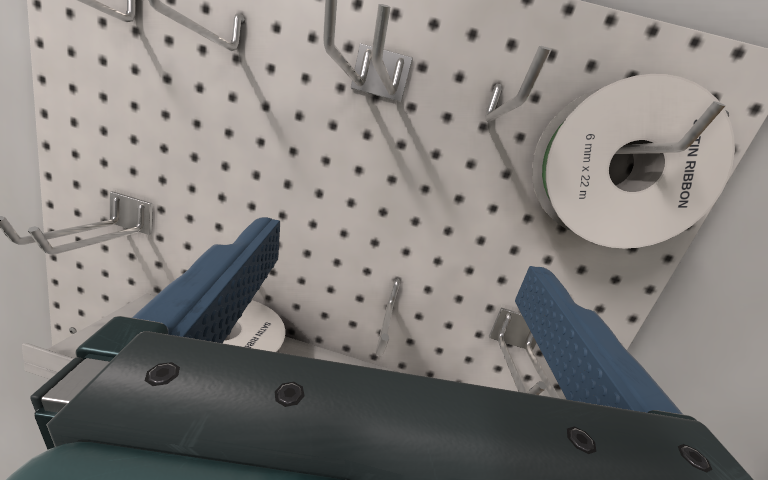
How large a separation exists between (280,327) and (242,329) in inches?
1.09

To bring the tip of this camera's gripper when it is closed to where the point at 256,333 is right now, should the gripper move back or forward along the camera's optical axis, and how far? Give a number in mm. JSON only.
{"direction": "forward", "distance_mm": 99}

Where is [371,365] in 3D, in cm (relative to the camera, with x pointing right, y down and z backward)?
(-1.1, 10.9, -29.3)

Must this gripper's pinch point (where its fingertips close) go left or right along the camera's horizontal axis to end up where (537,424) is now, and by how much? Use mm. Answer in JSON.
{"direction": "right", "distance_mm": 19}

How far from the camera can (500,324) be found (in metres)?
0.266

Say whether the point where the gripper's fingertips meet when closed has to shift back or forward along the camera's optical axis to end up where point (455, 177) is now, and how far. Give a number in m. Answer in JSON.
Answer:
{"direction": "forward", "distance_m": 0.088}

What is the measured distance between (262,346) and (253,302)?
5.7cm

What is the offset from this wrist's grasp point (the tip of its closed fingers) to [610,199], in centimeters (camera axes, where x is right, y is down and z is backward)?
(11.5, -3.2, -3.2)

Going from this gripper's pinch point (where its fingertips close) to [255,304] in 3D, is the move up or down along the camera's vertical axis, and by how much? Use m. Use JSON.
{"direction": "down", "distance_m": 0.044}

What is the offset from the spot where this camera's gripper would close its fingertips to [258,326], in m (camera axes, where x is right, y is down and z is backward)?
(-0.105, 0.056, -0.107)

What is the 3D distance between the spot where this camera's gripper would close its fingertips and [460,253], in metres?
0.116

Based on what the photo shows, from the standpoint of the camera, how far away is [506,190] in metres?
0.239

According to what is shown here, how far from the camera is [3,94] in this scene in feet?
0.959

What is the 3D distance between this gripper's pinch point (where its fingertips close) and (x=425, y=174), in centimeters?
10.9

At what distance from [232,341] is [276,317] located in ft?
0.142

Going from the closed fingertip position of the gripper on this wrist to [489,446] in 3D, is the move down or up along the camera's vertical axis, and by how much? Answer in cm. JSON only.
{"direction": "down", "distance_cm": 2.3}

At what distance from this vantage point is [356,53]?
0.225 m

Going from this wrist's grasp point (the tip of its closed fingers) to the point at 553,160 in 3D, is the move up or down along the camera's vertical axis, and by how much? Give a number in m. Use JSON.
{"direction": "up", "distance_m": 0.053}

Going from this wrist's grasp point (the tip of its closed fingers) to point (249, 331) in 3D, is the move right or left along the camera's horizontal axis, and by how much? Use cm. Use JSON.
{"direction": "left", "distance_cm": 10.8}

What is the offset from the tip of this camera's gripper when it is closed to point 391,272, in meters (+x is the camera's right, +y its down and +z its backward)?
(-0.002, 0.016, -0.116)
